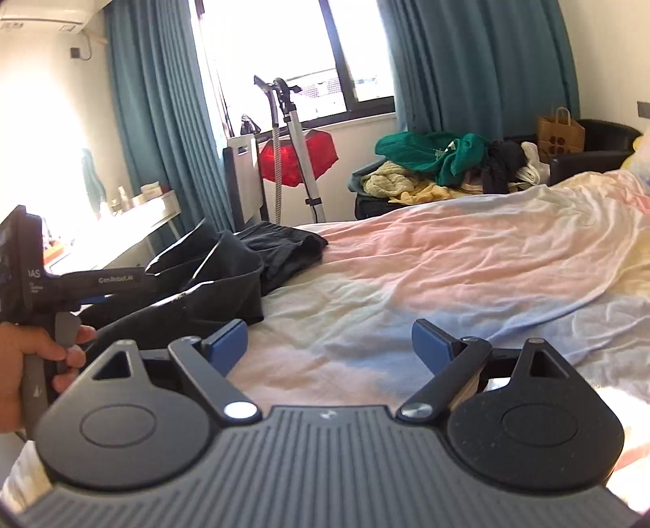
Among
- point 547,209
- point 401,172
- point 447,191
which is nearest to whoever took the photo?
point 547,209

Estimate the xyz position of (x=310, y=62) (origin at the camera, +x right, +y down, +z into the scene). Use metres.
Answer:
(-0.139, -1.258, 1.720)

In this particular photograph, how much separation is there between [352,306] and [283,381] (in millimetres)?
163

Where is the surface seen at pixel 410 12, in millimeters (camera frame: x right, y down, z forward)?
(454, -1370, 1280)

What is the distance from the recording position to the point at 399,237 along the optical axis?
60.3 cm

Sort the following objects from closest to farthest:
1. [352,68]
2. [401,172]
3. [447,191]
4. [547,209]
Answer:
1. [547,209]
2. [447,191]
3. [401,172]
4. [352,68]

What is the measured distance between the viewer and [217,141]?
1.750m

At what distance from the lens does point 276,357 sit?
0.383 meters

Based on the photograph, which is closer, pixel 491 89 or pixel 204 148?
pixel 491 89

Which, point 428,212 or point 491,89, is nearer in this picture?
point 428,212

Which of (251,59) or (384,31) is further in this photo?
(251,59)

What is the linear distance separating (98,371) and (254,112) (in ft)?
7.124

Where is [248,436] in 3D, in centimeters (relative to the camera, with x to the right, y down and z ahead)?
(-1.5, 3.5, 4.8)

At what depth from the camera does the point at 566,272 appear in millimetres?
384

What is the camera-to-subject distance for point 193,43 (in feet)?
4.830

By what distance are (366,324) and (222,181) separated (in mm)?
1703

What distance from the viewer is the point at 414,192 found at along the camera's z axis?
1.457m

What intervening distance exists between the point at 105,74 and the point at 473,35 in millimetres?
2556

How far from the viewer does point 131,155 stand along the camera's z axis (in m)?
1.798

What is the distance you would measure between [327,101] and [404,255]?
5.316ft

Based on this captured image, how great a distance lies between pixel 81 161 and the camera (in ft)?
4.380

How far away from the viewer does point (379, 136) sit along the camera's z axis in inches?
68.16

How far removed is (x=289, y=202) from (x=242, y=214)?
719 millimetres
